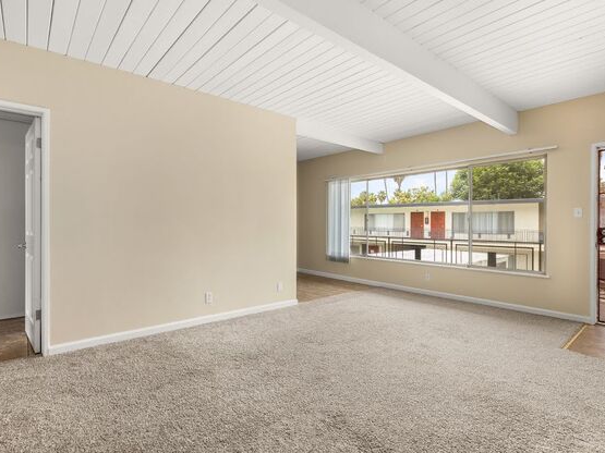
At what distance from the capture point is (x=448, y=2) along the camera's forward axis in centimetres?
237

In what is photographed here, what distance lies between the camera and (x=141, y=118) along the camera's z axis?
11.0ft

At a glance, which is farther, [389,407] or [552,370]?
[552,370]

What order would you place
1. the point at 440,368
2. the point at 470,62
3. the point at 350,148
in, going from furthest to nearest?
1. the point at 350,148
2. the point at 470,62
3. the point at 440,368

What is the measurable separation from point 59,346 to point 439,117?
5059 mm

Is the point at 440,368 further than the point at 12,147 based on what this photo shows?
No

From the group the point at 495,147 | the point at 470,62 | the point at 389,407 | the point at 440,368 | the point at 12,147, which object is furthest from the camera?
the point at 495,147

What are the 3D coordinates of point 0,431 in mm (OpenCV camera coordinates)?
(-1633, 1110, 1793)

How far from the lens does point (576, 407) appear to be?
7.18 feet

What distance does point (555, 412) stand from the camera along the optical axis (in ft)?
6.99

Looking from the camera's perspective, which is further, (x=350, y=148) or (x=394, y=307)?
(x=350, y=148)

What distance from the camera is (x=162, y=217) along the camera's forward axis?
3487 mm

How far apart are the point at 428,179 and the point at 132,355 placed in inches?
195

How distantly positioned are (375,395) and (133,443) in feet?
4.72

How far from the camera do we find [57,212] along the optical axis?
2882 millimetres

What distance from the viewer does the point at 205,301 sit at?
12.5ft

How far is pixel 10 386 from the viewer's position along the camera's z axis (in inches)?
89.5

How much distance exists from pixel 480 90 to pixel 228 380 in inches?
150

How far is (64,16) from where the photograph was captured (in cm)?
238

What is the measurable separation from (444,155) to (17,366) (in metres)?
5.62

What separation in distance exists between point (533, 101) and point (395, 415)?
13.4 feet

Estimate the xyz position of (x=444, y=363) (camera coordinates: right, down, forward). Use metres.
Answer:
(1.13, 1.10, 2.82)

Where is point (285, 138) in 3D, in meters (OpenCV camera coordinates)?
(-0.24, -1.19, 4.66)
